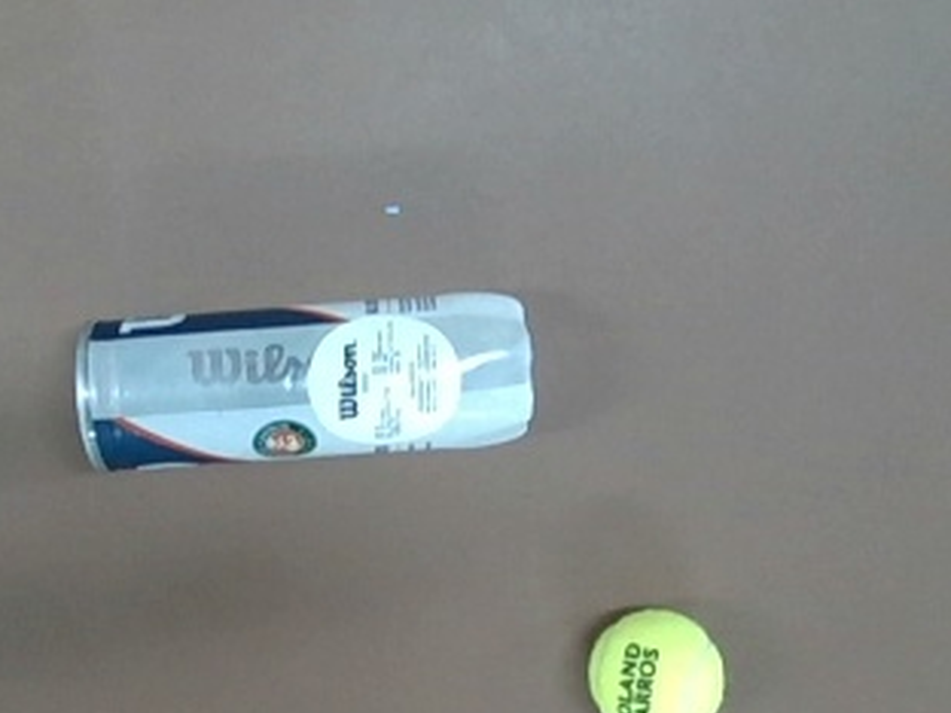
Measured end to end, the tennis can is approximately twenty-one centimetres.
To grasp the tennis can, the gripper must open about seven centimetres.
